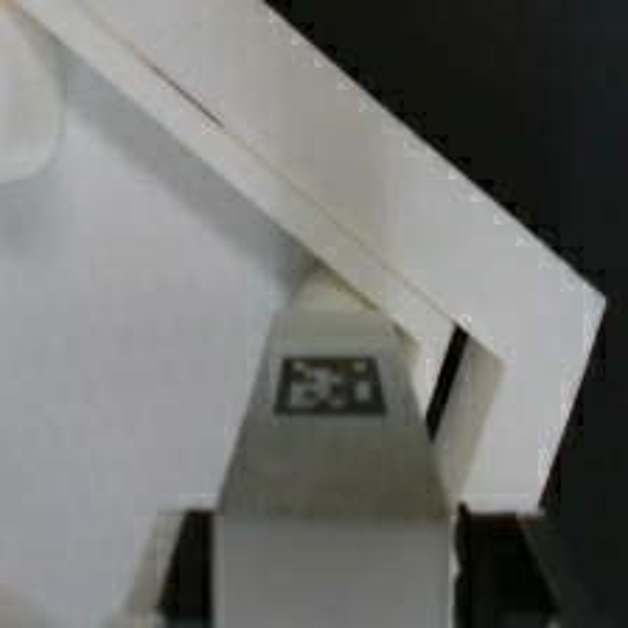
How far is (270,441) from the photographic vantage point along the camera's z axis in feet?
0.233

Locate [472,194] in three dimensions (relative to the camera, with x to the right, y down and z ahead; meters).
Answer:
(0.039, -0.016, 0.112)

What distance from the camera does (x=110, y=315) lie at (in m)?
0.150

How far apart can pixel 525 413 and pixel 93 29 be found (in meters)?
0.125

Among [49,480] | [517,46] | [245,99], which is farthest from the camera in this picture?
[49,480]

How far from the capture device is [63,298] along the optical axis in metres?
0.151

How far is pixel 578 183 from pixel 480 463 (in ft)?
0.196

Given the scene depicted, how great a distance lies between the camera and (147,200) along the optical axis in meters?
0.144

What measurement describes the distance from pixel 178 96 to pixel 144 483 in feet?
0.274

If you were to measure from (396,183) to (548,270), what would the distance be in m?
0.041

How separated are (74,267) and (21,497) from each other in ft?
0.184

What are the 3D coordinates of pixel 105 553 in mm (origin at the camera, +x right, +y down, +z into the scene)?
(-78, 50, 163)

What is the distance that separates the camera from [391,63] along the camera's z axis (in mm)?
135

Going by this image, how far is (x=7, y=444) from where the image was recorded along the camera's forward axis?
0.527 ft

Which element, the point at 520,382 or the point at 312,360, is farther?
the point at 520,382

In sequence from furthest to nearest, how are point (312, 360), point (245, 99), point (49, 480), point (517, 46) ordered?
point (49, 480) > point (517, 46) > point (245, 99) > point (312, 360)

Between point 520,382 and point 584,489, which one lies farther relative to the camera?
point 584,489

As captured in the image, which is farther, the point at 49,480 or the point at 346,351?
the point at 49,480

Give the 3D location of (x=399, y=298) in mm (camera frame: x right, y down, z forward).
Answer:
(21, -2, 117)

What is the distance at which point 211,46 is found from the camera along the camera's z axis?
0.111 metres

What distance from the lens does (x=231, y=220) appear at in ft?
0.468

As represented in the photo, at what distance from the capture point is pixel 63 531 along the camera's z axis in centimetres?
16.3
